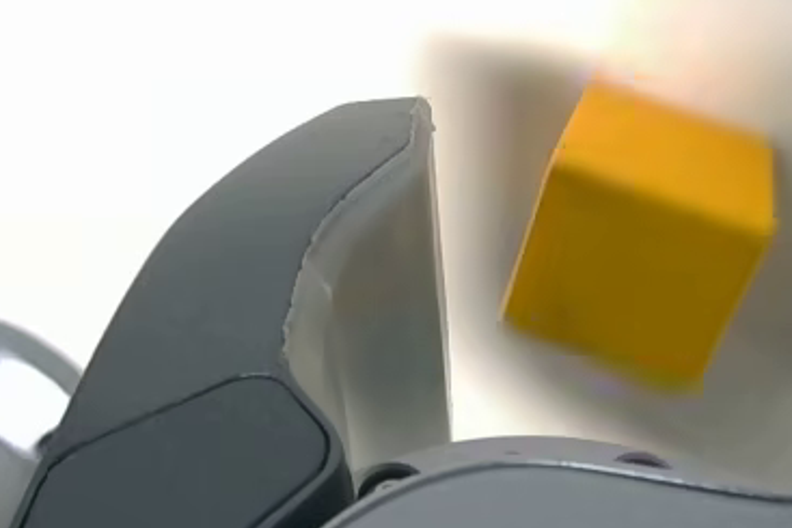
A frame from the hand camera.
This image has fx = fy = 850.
1. The yellow cube width?
A. 65 mm B. 39 mm
B
2. From where this photo was taken, how far away is the yellow cube?
A. 21 mm B. 41 mm C. 78 mm D. 149 mm
D
